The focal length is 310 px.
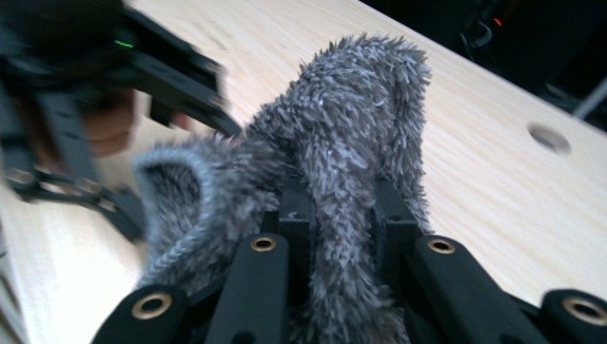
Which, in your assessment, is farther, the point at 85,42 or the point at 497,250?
the point at 497,250

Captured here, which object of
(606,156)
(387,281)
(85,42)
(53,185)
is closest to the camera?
(387,281)

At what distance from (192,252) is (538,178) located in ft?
1.21

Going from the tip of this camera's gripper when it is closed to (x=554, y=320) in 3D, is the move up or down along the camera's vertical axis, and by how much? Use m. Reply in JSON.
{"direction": "down", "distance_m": 0.019}

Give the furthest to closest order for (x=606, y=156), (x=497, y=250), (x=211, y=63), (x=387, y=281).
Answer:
(x=606, y=156) > (x=497, y=250) > (x=211, y=63) > (x=387, y=281)

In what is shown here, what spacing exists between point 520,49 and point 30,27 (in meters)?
1.84

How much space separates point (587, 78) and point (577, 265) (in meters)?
1.83

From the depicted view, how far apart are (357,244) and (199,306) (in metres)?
0.04

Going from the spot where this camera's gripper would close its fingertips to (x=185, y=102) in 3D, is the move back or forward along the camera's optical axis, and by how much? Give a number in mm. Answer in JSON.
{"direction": "forward", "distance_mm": 55}

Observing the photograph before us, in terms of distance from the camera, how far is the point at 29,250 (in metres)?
0.21

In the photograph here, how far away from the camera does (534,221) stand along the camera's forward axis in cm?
28.5

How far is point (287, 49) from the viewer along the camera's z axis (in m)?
0.45

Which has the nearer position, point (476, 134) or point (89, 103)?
point (89, 103)

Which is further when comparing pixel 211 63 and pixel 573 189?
pixel 573 189

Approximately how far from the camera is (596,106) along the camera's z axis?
1693 millimetres

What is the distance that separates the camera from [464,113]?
39.4cm

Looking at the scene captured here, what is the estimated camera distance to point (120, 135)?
198mm

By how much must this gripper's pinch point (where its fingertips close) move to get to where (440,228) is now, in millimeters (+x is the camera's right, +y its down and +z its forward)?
(109, 42, 154)

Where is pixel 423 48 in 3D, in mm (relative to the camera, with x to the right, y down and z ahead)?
(199, -205, 515)

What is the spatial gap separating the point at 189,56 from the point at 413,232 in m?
0.15

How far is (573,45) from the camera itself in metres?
1.27

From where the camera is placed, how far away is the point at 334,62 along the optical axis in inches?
3.66

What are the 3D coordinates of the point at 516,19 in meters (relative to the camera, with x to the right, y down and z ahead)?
(1.016, -0.726, 1.471)

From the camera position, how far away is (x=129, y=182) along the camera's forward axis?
25.6 cm

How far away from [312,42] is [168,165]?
0.42 meters

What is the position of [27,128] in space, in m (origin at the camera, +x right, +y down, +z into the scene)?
(-0.132, -0.021, 0.148)

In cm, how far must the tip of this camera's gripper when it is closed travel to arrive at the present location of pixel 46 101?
12.7
